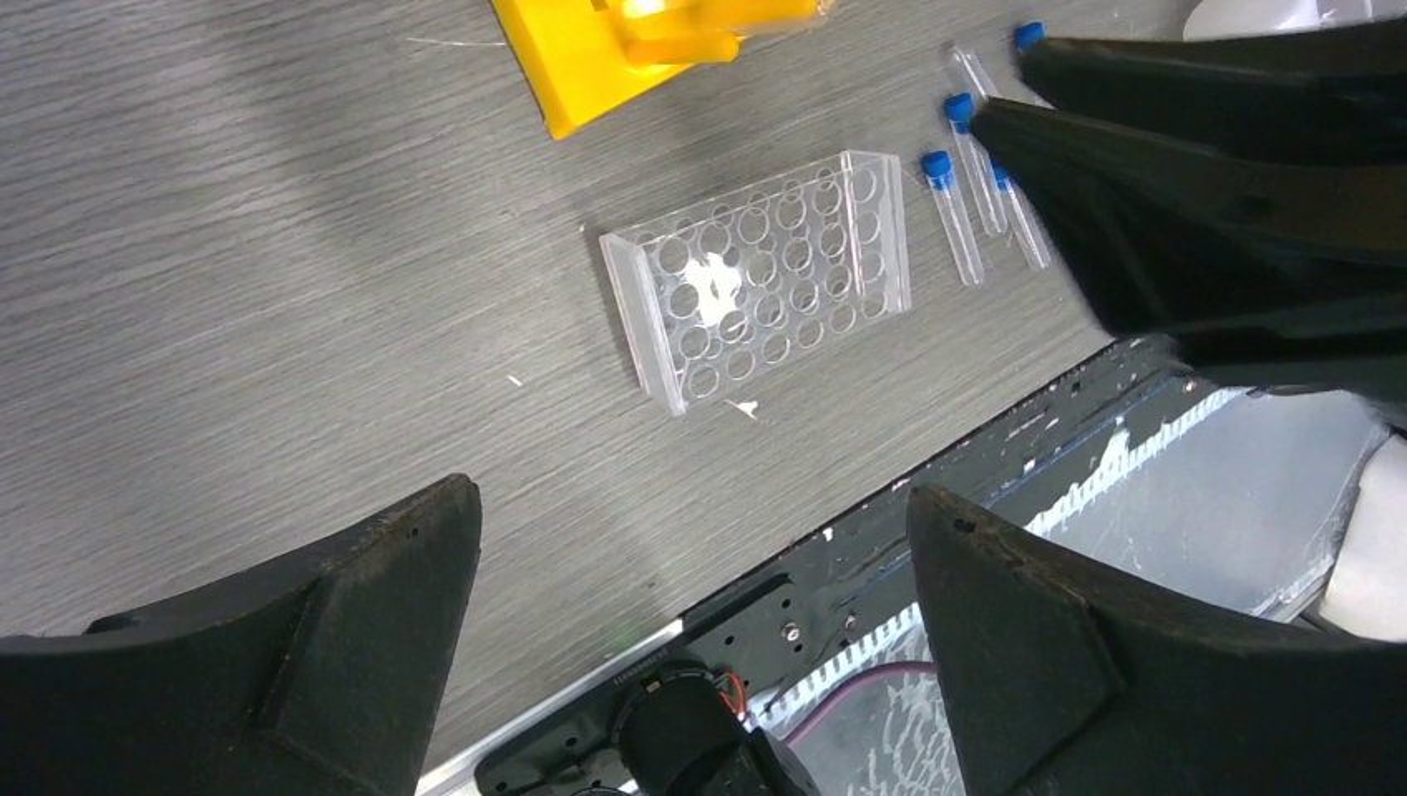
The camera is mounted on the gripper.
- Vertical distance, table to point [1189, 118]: 17 centimetres.
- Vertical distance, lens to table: 29 centimetres.
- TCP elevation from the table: 17 centimetres.
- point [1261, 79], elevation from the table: 19 centimetres.
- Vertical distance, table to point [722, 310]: 2 centimetres.
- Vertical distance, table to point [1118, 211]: 17 centimetres.
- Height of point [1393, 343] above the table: 23 centimetres.
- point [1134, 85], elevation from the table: 16 centimetres.
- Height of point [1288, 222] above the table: 21 centimetres.
